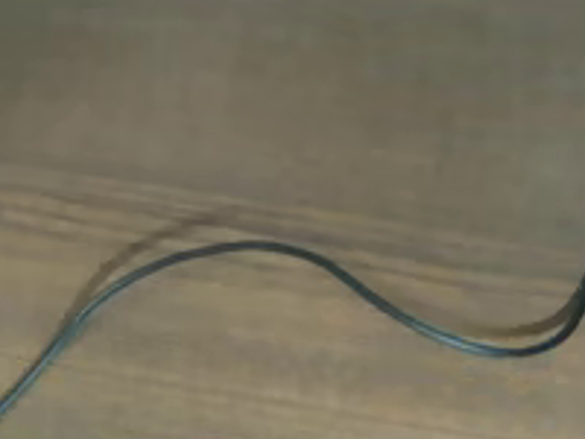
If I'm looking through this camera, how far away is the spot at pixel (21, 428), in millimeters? Around 481 mm
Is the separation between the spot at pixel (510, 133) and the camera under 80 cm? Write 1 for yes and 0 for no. 1
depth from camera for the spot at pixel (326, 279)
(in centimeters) Around 50.3 cm
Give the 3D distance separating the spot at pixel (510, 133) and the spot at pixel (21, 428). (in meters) Around 0.299 m
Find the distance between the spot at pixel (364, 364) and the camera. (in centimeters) Around 48.6 cm
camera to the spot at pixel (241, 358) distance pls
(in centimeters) Around 48.9 cm
